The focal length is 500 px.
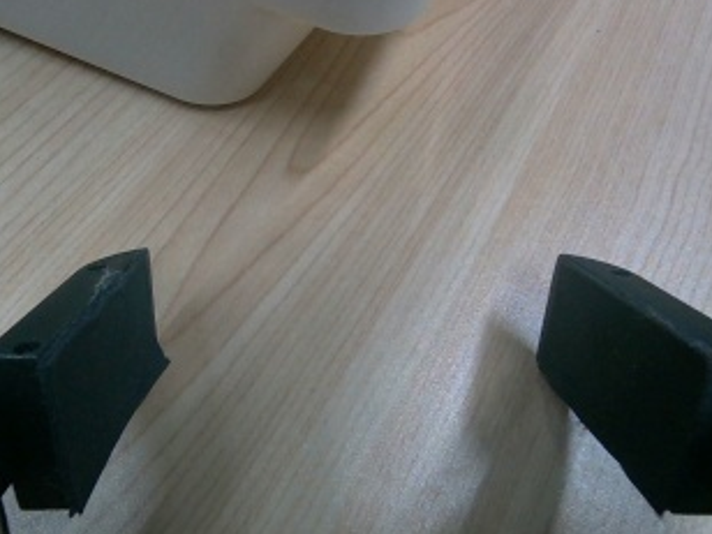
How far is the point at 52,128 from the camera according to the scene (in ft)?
0.39

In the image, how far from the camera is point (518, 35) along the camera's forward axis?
15.0cm

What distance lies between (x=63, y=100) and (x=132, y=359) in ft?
0.29

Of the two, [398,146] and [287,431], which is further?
[398,146]

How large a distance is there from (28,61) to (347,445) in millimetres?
132

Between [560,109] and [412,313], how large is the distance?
2.87 inches

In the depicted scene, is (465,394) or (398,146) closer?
(465,394)

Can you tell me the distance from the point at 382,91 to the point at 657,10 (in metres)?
0.09

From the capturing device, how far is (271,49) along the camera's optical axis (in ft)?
0.35

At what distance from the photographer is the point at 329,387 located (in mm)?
98

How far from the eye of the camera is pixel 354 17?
3.42 inches

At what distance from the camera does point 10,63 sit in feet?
0.42

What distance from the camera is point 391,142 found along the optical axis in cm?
12.8

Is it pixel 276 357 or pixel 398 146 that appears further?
pixel 398 146

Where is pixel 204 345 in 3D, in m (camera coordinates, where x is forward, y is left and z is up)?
(0.099, 0.031, -0.016)

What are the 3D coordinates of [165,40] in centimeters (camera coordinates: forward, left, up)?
(10.8, 4.3, 5.1)

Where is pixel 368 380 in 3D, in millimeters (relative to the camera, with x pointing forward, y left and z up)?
(100, -2, -22)

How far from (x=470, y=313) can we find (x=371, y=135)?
2.02 inches

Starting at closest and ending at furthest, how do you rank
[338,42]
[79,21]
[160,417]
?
1. [160,417]
2. [79,21]
3. [338,42]

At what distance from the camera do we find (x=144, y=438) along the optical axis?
3.54 inches

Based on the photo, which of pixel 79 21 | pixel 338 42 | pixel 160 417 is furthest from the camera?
pixel 338 42

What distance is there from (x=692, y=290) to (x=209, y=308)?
0.343 feet

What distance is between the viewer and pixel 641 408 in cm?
7.4
